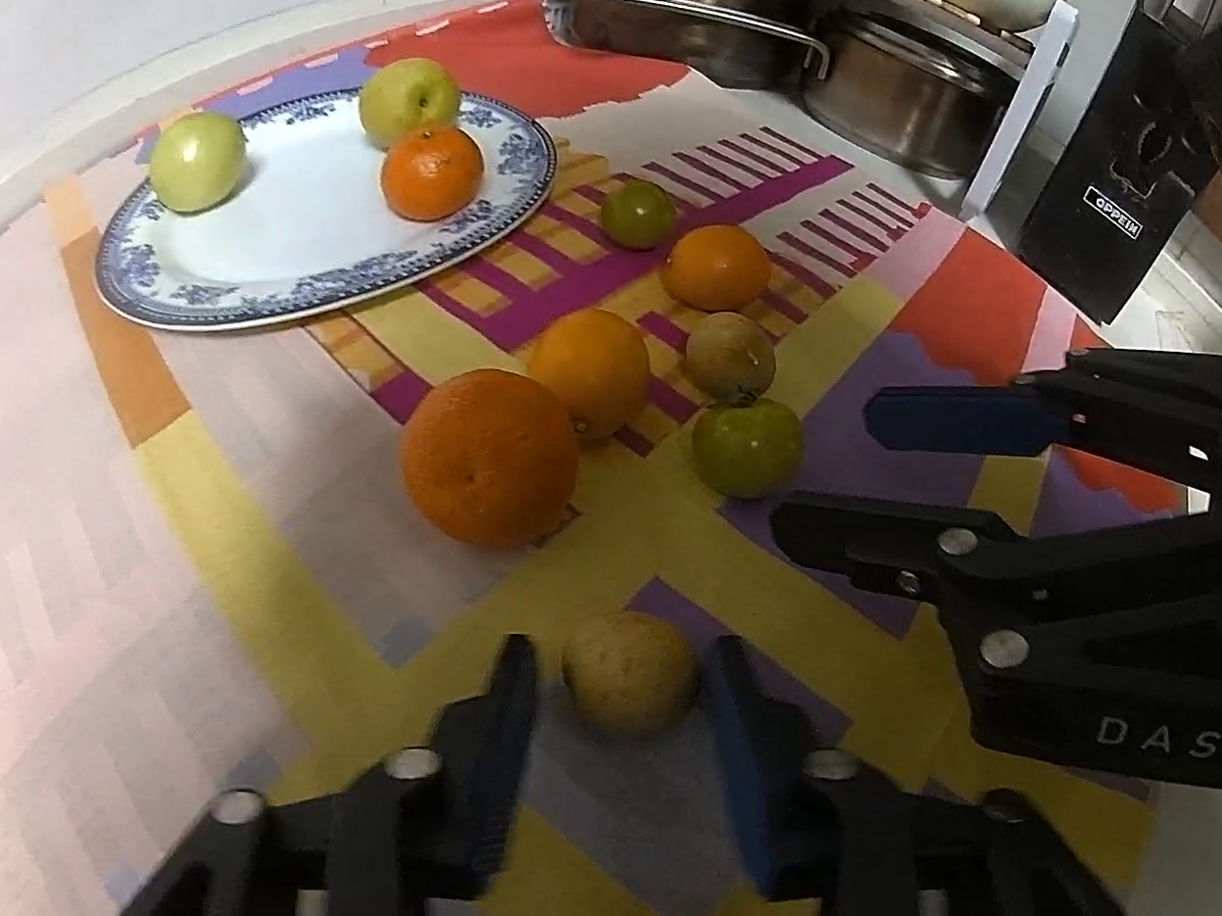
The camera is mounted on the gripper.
If the small yellow-brown fruit @ (628, 685) and the mandarin @ (431, 172) traded places in a tray, with the mandarin @ (431, 172) moving to where the small yellow-brown fruit @ (628, 685) is, which way in the image would the mandarin @ (431, 172) move, left or right?

Right.

Sweeping across the image from its left edge, which of the mandarin @ (431, 172) or the small yellow-brown fruit @ (628, 685) would the gripper draw level with first?

The mandarin.

